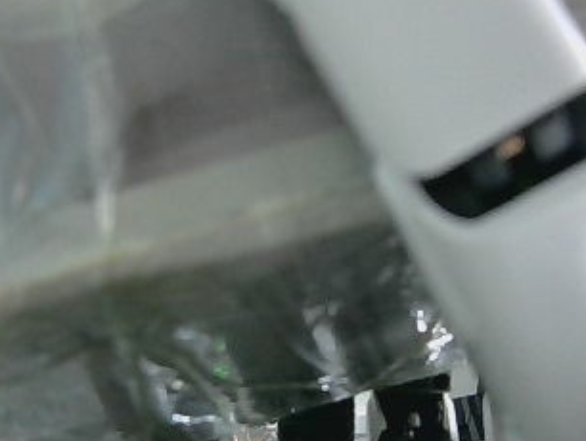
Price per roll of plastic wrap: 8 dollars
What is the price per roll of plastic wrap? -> 8 dollars
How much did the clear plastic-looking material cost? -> I can't tell its cost from the photo.
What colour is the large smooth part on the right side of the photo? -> It is white or light grey.
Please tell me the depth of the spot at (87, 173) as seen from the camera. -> 9.6 centimetres
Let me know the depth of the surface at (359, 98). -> 8.2 centimetres
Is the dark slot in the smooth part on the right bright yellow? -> No, it's black.
